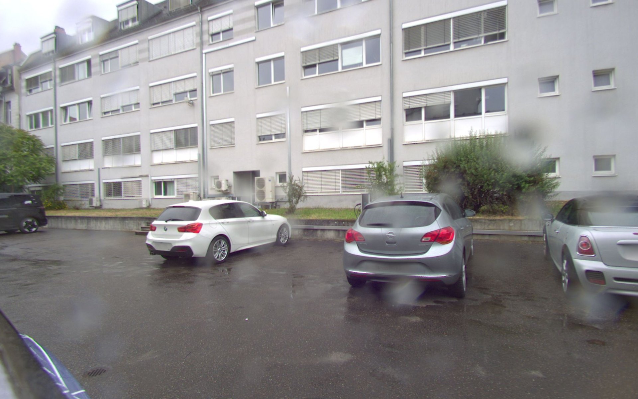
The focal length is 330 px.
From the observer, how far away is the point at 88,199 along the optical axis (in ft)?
83.4

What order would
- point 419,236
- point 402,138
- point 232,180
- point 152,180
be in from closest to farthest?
point 419,236, point 402,138, point 232,180, point 152,180

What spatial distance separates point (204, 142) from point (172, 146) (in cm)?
276

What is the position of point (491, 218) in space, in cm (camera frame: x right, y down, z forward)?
(470, 52, 875)

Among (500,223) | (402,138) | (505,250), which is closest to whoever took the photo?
(505,250)

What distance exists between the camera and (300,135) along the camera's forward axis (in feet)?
57.2

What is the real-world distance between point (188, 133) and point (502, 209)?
58.7 ft

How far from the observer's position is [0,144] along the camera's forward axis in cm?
2568

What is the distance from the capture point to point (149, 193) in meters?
22.4

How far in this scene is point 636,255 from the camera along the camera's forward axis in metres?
3.98

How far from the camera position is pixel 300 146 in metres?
17.4

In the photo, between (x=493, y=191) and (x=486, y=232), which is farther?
(x=493, y=191)

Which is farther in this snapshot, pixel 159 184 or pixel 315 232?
pixel 159 184

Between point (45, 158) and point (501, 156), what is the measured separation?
31.6 metres

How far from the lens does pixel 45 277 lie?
6.54 m

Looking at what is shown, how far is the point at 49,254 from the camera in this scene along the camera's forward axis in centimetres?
990

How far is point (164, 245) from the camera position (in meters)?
7.14

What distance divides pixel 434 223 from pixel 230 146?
16811 mm

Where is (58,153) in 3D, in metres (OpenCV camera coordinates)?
(-20.79, -3.55, 27.00)

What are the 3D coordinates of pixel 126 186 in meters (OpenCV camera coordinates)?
(-13.34, -0.80, 23.56)

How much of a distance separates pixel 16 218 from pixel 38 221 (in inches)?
37.3

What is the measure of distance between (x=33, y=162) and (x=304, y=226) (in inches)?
928
